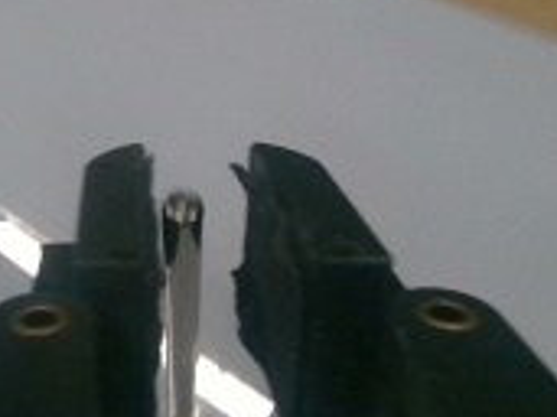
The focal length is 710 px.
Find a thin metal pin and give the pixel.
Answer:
(180, 307)

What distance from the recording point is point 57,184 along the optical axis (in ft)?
0.621

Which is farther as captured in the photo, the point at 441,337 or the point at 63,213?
the point at 63,213

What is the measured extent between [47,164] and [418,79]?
0.118 meters

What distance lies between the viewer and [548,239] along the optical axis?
0.644ft

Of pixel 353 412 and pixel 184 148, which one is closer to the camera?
pixel 353 412

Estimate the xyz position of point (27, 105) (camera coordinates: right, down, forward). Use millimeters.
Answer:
(-77, -32, 208)

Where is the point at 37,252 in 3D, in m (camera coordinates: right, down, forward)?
(-0.061, 0.012, 0.174)

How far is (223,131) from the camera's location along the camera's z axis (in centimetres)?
20.9

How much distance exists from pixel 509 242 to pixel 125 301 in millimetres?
140

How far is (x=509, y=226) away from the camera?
19.7cm

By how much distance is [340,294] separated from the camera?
78 mm

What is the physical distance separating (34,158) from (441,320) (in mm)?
148

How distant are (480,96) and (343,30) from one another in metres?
0.049

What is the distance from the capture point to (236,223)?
7.40 inches

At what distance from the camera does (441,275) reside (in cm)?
18.5

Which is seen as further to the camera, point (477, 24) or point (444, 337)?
point (477, 24)

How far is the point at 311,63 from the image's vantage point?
0.233m
